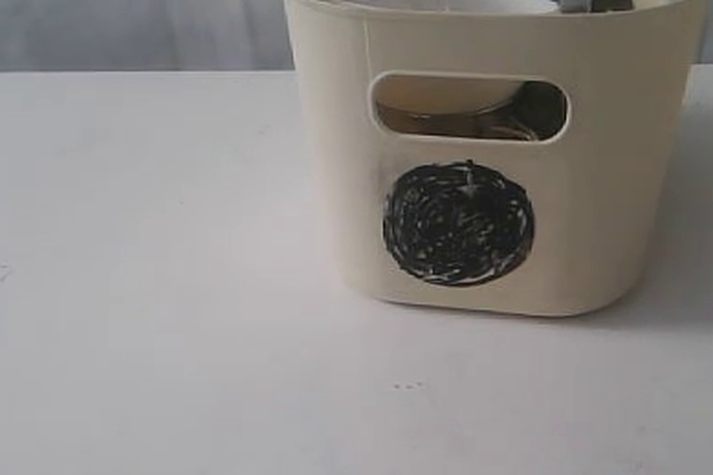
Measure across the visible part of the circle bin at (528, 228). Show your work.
Actual size ≈ 15.1 cm
Edge pixels: (310, 141), (671, 141)
Size in the image = 671 − 310 = 361 px
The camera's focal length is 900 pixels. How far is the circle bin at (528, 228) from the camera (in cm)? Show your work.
Distance from the camera = focal length × actual size / size in the image = 900 × 15.1 / 361 = 37.6 cm
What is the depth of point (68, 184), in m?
0.56
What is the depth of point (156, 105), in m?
0.65
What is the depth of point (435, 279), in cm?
41.5
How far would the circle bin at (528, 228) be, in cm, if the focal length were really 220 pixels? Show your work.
Distance from the camera = focal length × actual size / size in the image = 220 × 15.1 / 361 = 9.2 cm
